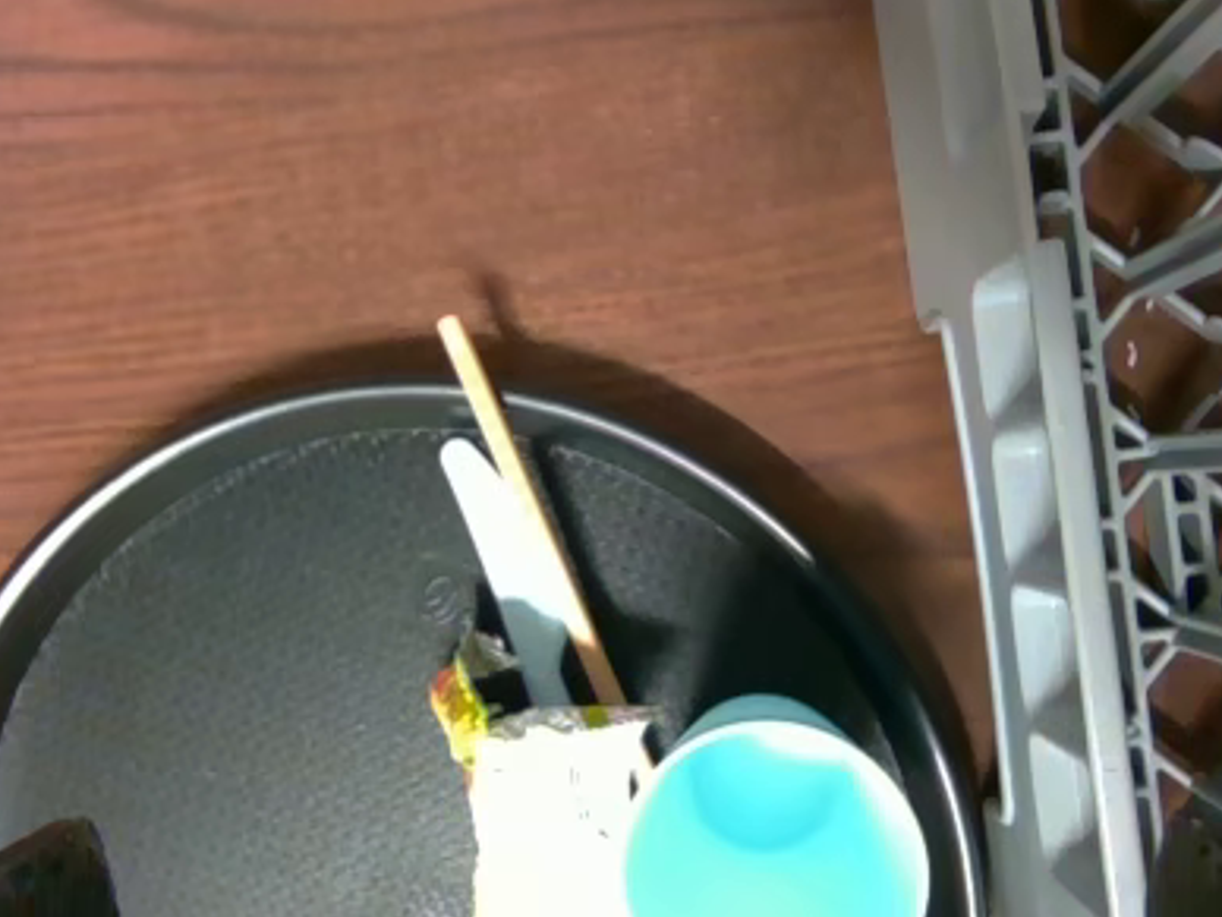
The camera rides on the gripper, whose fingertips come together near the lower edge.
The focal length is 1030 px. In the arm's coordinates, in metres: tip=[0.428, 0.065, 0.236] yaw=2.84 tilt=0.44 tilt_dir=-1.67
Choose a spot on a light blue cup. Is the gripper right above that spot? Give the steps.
Light blue cup: pixel (776, 849)
Spot straight below the gripper: (703, 637)
Offset right in the picture ~ 0.024 m
Offset up in the picture ~ -0.065 m
Picture right, in the arm's axes = (cos(yaw), sin(yaw)) = (cos(2.84), sin(2.84)) = (-0.955, 0.297)
Picture up, in the arm's axes = (-sin(yaw), cos(yaw)) = (-0.297, -0.955)
Move = offset right * picture right + offset up * picture up = 0.024 * (-0.955, 0.297) + (-0.065) * (-0.297, -0.955) = (-0.004, 0.069) m
Goal = tip + move = (0.428, 0.065) + (-0.004, 0.069) = (0.424, 0.134) m
Length of the move = sqrt((-0.004)**2 + 0.069**2) = 0.069 m
Lined up (within 0.02 m)? 0.069 >= 0.02, so no
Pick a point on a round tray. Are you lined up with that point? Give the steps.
Round tray: pixel (215, 628)
Spot straight below the gripper: (703, 637)
Offset right in the picture ~ -0.166 m
Offset up in the picture ~ 0.000 m
Picture right, in the arm's axes = (cos(yaw), sin(yaw)) = (cos(2.84), sin(2.84)) = (-0.955, 0.297)
Picture up, in the arm's axes = (-sin(yaw), cos(yaw)) = (-0.297, -0.955)
Move = offset right * picture right + offset up * picture up = -0.166 * (-0.955, 0.297) + 0.000 * (-0.297, -0.955) = (0.159, -0.049) m
Goal = tip + move = (0.428, 0.065) + (0.159, -0.049) = (0.587, 0.016) m
Length of the move = sqrt(0.159**2 + (-0.049)**2) = 0.166 m
Lined up (within 0.02 m)? 0.166 >= 0.02, so no
